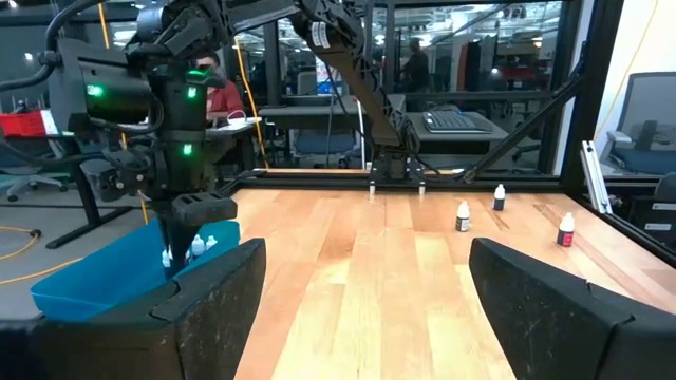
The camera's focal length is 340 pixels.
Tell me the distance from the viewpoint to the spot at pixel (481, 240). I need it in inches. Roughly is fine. Roughly 4 inches
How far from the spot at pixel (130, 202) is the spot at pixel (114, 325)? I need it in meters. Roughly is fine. Roughly 3.20 meters
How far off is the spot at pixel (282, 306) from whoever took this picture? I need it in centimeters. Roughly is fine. Roughly 39 centimeters
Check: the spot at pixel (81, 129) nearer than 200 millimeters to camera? Nope
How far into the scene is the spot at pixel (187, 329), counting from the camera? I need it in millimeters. Roughly 63 millimeters
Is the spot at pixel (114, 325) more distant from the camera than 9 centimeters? Nope
